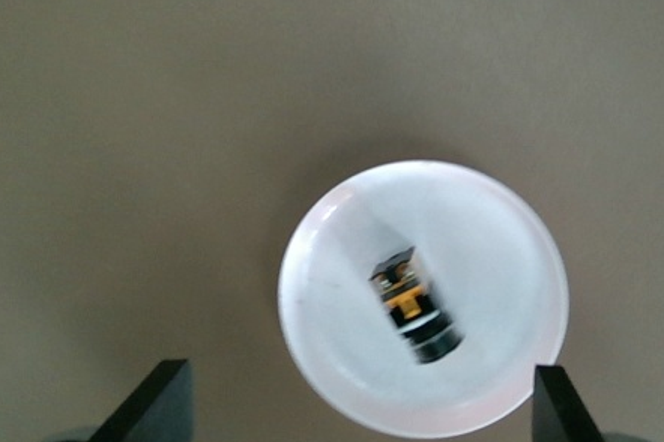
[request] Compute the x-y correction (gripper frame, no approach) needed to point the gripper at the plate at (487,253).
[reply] Right: 6.5 cm, down: 2.1 cm
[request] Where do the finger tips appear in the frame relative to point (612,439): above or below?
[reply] Above
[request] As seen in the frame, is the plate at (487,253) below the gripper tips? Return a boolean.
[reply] False
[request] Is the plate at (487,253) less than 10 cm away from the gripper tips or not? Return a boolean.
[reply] False
